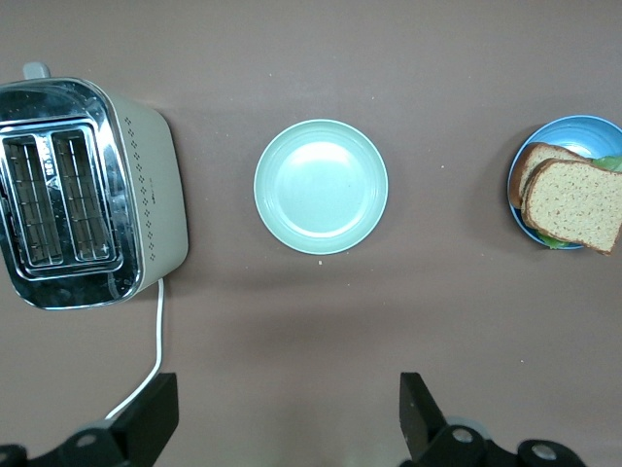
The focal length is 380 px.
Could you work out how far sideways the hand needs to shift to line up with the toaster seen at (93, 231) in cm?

24.0cm to the left, approximately.

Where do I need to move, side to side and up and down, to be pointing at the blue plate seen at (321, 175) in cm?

Adjust 2.0cm to the right and 12.0cm up.

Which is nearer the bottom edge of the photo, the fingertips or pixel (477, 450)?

Pixel (477, 450) is nearer the bottom of the photo than the fingertips.

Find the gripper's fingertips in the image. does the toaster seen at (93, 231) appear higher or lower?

The toaster seen at (93, 231) is higher in the image.

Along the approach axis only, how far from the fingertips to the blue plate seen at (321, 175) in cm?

Still 41.9cm.

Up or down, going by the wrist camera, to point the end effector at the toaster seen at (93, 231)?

Move the hand up.

